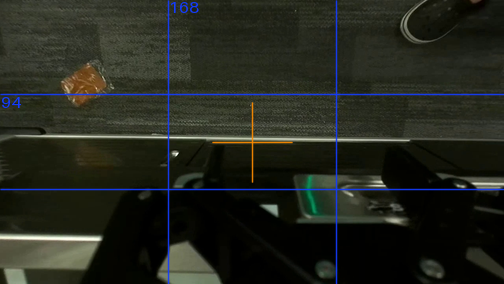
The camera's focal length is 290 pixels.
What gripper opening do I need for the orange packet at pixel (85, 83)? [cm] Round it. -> 11 cm
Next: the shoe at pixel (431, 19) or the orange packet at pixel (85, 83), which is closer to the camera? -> the shoe
